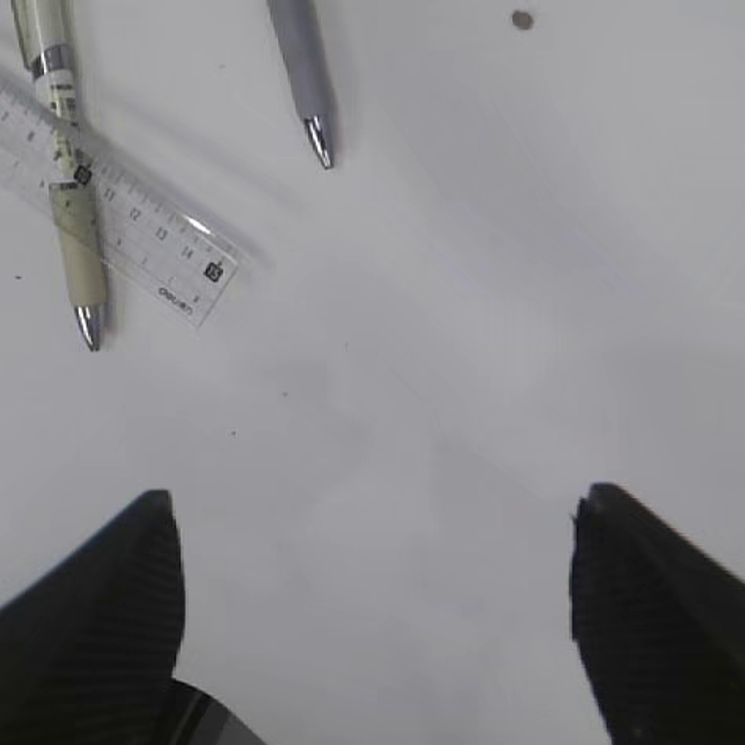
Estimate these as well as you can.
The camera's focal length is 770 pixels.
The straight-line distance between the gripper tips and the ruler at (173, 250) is 14.5 centimetres.
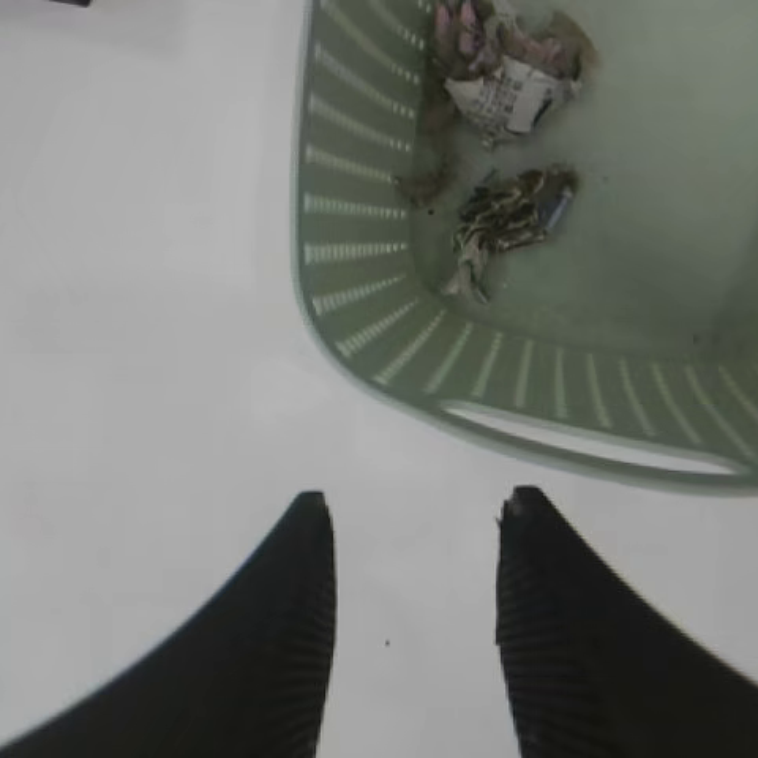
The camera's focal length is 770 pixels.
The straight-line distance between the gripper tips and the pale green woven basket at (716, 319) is 15.8 centimetres.
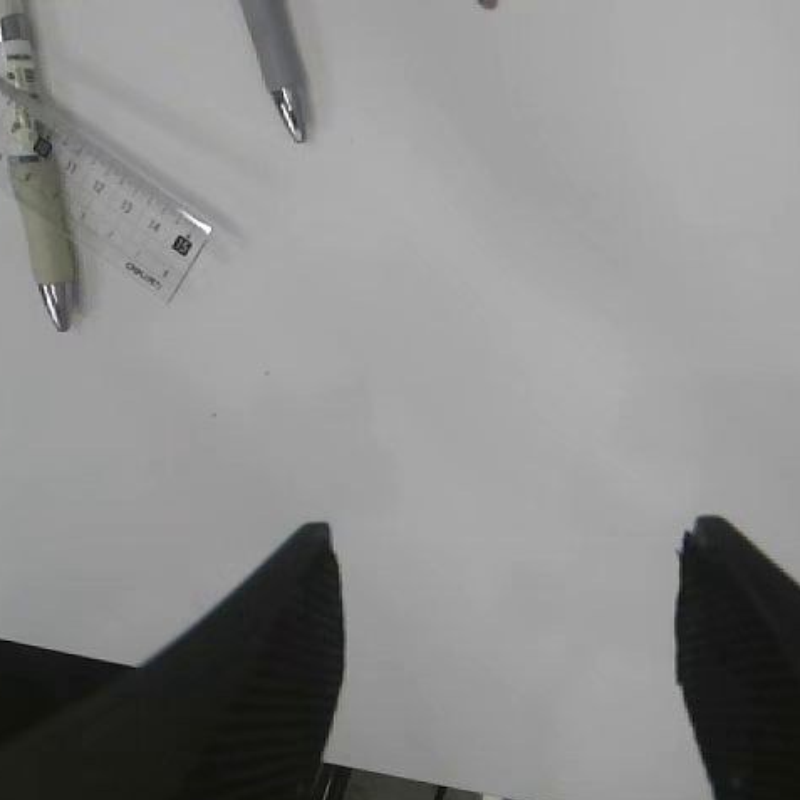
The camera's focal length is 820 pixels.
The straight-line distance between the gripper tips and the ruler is 19.1 centimetres.
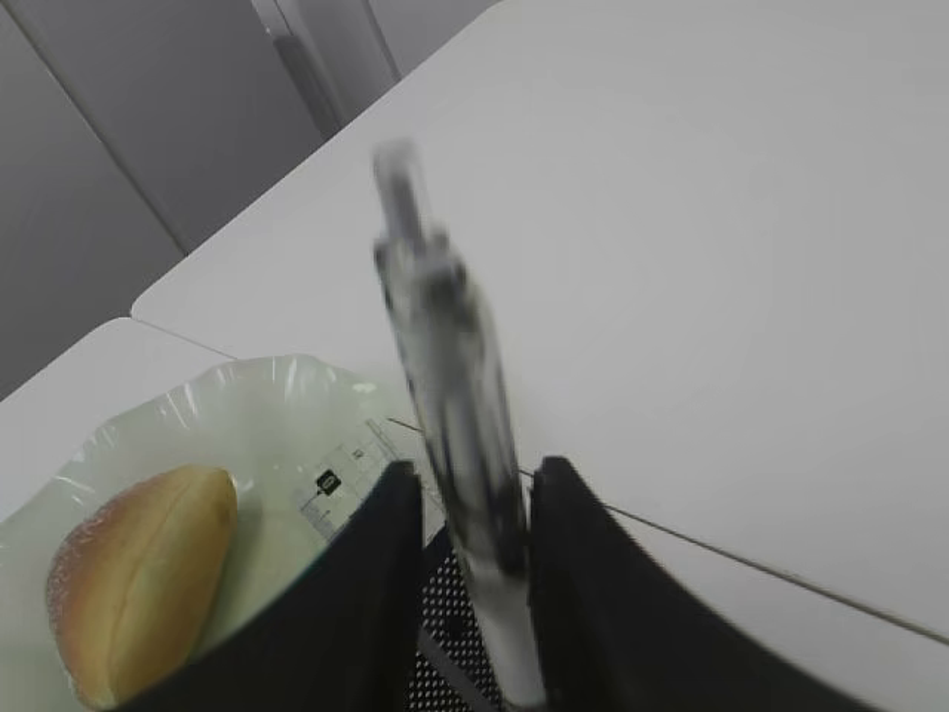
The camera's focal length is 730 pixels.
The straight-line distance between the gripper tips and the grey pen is 1.0 centimetres.
